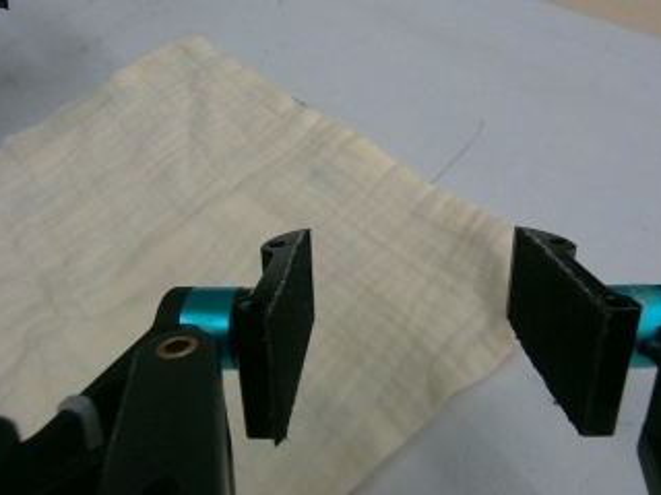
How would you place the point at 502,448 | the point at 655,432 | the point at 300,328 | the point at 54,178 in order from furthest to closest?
the point at 54,178 > the point at 502,448 > the point at 300,328 > the point at 655,432

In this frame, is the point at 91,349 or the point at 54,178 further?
the point at 54,178

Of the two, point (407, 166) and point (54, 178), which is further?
point (54, 178)

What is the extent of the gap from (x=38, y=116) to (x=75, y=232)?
11.0cm

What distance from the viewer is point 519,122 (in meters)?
0.217

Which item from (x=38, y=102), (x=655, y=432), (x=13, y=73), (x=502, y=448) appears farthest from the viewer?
(x=13, y=73)

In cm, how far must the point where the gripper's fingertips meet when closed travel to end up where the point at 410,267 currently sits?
7.6

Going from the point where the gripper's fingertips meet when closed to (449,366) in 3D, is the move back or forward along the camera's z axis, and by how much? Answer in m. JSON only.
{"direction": "forward", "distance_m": 0.049}

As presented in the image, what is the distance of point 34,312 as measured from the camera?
0.207m

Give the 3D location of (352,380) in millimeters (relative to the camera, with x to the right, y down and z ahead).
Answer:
(8, 49, 165)

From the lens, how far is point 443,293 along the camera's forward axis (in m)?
0.176

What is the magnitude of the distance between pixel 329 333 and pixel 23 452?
0.411 ft

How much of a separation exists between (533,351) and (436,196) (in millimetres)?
120

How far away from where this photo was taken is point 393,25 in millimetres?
277

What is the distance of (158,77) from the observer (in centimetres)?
28.8

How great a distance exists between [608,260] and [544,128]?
0.077 metres

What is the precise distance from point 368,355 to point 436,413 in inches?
1.26

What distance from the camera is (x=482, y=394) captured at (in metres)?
0.153

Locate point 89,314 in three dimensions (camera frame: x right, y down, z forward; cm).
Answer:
(-10.3, 2.9, 20.1)

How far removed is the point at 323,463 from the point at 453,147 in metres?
0.152

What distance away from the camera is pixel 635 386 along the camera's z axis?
14.3 centimetres

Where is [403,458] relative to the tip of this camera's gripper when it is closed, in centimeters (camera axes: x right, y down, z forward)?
(0.7, 6.2, 3.6)

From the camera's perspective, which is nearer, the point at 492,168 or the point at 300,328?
the point at 300,328

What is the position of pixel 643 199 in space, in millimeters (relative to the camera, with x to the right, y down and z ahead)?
(134, -21, 182)

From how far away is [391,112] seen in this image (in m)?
0.236

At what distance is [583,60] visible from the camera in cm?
23.3

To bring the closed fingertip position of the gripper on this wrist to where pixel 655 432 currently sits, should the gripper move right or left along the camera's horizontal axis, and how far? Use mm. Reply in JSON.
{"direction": "right", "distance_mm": 33}
